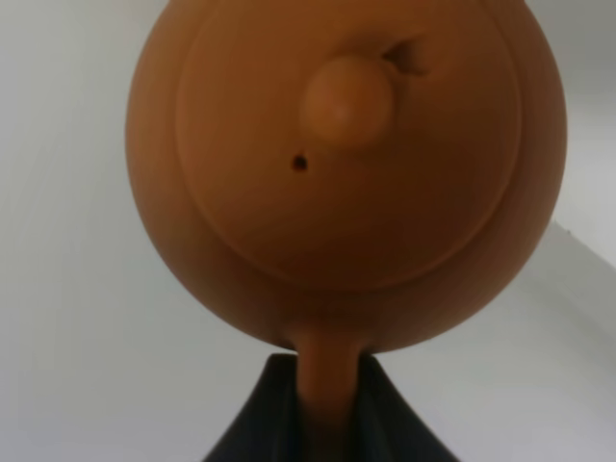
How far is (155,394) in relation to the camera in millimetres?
368

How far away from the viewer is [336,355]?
0.099 m

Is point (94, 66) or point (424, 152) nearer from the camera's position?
point (424, 152)

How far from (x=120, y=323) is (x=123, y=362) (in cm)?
2.4

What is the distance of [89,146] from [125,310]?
10.0 cm

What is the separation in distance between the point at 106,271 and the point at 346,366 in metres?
0.288

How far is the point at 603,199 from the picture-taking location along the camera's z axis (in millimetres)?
261

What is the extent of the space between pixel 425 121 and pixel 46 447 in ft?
1.167

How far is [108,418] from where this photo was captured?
367 mm

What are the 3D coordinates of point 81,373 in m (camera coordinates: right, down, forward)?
(-0.135, 0.089, 0.359)

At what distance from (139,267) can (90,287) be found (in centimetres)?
3.1

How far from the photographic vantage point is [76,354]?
357 mm

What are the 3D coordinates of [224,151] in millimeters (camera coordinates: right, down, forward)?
(-13, -12, 94)

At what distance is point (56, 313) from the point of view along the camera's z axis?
0.352 meters

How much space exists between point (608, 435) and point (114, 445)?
29.9 cm

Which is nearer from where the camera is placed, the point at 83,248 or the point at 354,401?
the point at 354,401

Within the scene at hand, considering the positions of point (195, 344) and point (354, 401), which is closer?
point (354, 401)

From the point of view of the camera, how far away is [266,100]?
0.306 ft

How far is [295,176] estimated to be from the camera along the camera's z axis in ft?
0.303

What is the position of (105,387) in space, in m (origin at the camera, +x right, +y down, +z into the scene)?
(-0.122, 0.099, 0.363)

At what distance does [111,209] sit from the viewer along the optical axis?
352mm
